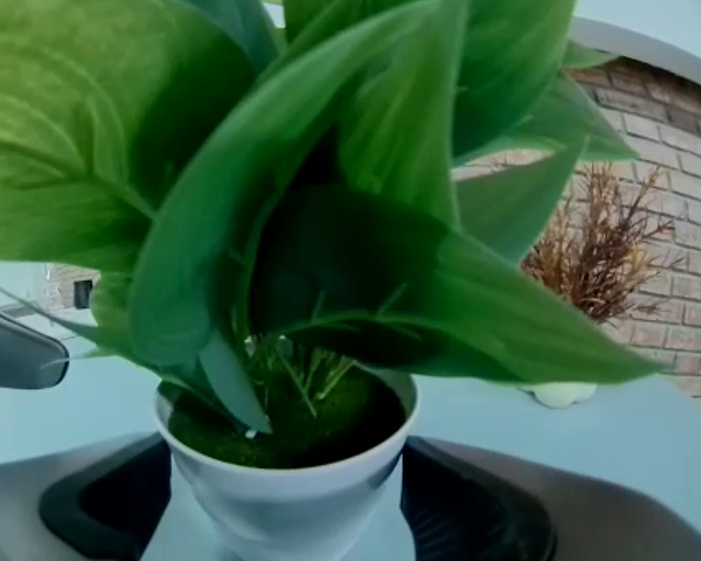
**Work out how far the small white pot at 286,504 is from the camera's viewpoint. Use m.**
About 0.044 meters from the camera.

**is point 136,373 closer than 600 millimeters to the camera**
yep

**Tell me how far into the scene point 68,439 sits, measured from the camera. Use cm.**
Approximately 9.7 centimeters.

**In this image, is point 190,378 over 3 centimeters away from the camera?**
yep

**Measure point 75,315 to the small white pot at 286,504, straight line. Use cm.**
It comes to 116.2 centimeters.

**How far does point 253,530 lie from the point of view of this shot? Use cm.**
Looks like 4.8 centimeters.

